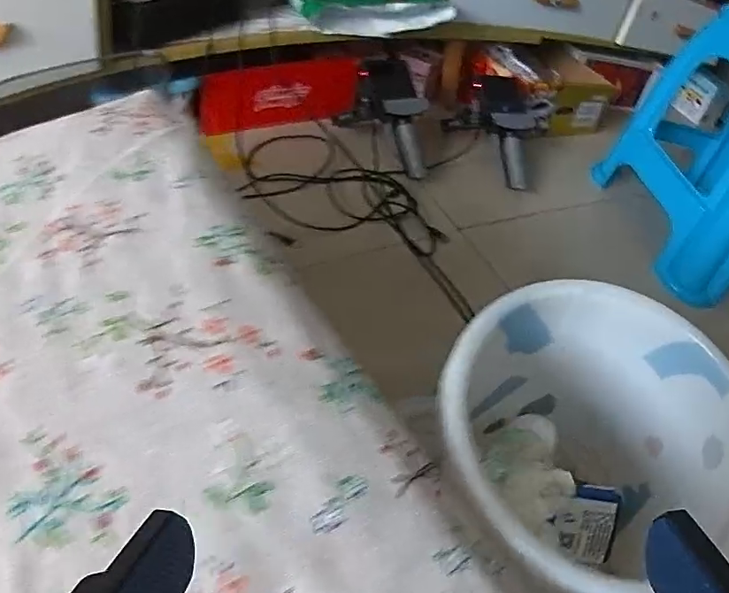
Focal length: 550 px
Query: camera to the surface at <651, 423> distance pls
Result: 31.7 centimeters.
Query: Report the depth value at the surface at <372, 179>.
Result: 85.8 centimeters.
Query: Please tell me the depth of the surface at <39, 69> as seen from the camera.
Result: 57.8 centimeters.
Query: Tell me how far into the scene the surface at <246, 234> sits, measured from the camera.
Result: 27.3 centimeters.
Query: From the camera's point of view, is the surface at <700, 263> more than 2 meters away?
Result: No.
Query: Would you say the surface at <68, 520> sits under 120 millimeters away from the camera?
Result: No.
